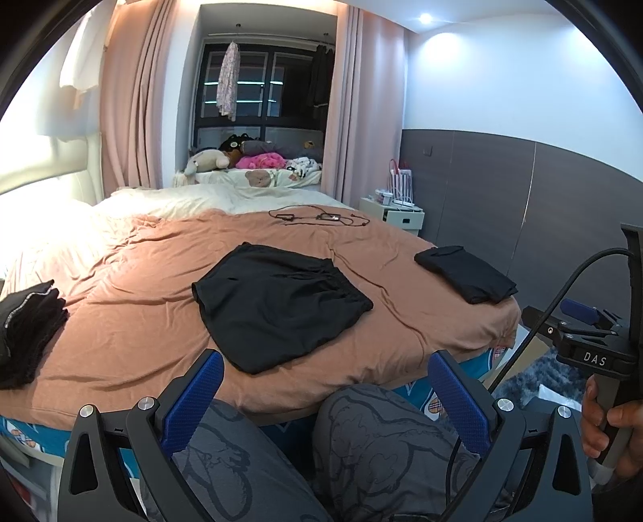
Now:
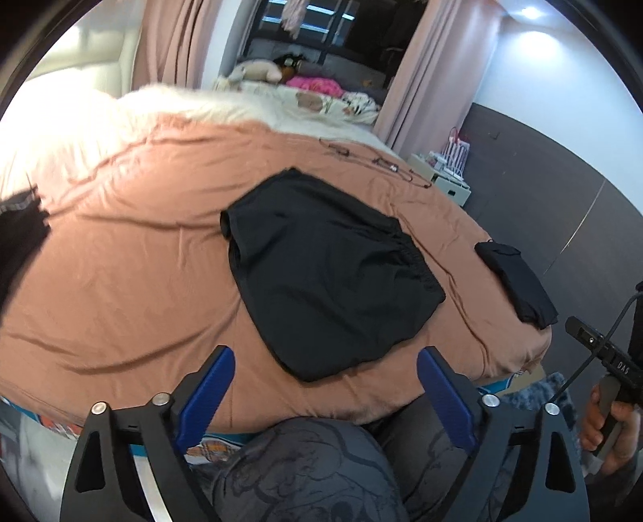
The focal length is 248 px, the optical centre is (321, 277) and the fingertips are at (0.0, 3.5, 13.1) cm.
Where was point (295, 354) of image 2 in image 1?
[244, 359]
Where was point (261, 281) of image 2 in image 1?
[220, 322]
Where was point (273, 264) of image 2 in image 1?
[228, 310]
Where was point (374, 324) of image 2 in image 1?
[302, 332]
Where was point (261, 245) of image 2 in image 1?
[219, 300]
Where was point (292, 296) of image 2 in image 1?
[241, 326]
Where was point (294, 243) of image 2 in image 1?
[242, 295]
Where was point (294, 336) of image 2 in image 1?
[242, 349]
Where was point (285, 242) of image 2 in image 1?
[236, 295]
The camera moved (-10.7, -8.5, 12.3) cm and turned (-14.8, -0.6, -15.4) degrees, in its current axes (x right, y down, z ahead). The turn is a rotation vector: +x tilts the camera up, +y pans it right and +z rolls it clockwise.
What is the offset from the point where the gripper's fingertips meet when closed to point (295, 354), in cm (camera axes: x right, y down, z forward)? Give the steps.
Same point in image 1: (244, 359)
Lens distortion: small
Corrected for the turn = (244, 359) rotated by (14.8, 0.6, 15.4) degrees = (240, 271)
Parallax in y = 271 − 354 = -83 px
Pixels from centre = 271 − 277 = -6 px
Depth = (focal length × move down − pixels from centre × move ahead) ÷ parallax = (248 × (-8.5) − (-6) × 12.3) ÷ (-83) = (-2108 − (-73.8)) ÷ (-83) = -2034.2 ÷ (-83) = 24.5 cm
Right of the camera ≈ -2.7 cm
Down from the camera ≈ 7.9 cm
Offset = (right, down, depth) − fingertips = (-2.7, 7.9, 24.5) − (0.0, 3.5, 13.1) = (-2.7, 4.4, 11.4) cm
Between the fingers? no
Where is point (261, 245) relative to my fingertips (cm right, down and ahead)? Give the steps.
Same point in image 1: (219, 300)
Lens distortion: small
Corrected for the turn = (219, 300) rotated by (14.8, 0.6, 15.4) degrees = (226, 208)
Parallax in y = 208 − 245 = -37 px
Pixels from centre = 208 − 277 = -69 px
Depth = (focal length × move down − pixels from centre × move ahead) ÷ parallax = (248 × (-8.5) − (-69) × 12.3) ÷ (-37) = (-2108 − (-848.7)) ÷ (-37) = -1259.3 ÷ (-37) = 34.0 cm
Right of the camera ≈ -8.5 cm
Down from the camera ≈ -4.6 cm
Offset = (right, down, depth) − fingertips = (-8.5, -4.6, 34.0) − (0.0, 3.5, 13.1) = (-8.5, -8.1, 20.9) cm
Between the fingers? no
